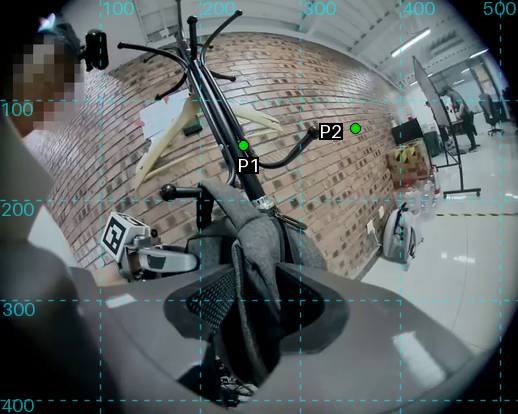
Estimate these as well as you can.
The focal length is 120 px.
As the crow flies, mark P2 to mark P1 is 111 centimeters.
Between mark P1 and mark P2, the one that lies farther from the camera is mark P2.
